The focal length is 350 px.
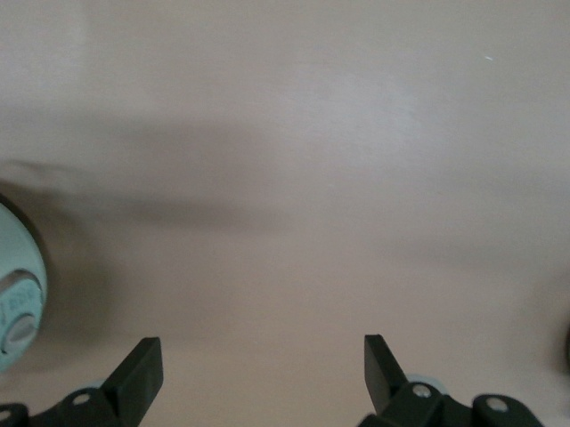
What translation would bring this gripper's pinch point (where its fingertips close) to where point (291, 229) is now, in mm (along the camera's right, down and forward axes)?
(16, -42, 276)

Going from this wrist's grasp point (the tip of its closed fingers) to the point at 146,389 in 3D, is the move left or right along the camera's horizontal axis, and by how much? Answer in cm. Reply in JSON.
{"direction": "left", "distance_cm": 4.4}

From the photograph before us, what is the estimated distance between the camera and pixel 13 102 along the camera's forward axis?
0.384m

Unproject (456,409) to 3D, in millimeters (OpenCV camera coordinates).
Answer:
(51, 59, 103)

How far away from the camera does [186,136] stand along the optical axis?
0.404 meters

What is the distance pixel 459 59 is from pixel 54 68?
0.460 metres

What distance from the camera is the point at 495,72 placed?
0.408 metres

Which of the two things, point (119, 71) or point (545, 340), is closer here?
point (119, 71)

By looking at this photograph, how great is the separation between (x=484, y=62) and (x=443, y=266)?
10.21 inches

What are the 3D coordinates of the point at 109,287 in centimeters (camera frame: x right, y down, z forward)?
(-23.0, 9.5, 44.4)

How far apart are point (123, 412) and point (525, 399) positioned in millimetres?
637

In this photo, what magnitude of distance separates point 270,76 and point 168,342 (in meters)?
0.370

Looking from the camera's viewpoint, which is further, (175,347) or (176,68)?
(175,347)

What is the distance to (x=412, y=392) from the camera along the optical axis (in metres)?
0.104

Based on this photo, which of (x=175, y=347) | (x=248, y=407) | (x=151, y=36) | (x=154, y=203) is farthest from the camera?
(x=248, y=407)

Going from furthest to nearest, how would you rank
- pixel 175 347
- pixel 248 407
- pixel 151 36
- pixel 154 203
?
pixel 248 407, pixel 175 347, pixel 154 203, pixel 151 36

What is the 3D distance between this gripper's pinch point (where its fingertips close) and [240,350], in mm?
345

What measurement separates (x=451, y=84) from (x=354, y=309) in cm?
31.1

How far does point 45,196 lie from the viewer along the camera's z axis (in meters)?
0.411

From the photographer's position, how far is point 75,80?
38.2 cm

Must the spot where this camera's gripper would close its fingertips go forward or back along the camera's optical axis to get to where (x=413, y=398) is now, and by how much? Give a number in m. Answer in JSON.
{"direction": "back", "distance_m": 0.063}

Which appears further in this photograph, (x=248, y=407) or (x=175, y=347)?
(x=248, y=407)

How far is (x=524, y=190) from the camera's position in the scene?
448 mm

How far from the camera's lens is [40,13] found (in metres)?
0.364

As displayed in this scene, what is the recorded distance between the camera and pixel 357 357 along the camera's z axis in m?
0.493

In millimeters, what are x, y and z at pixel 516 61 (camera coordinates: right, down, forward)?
(272, -182, 406)
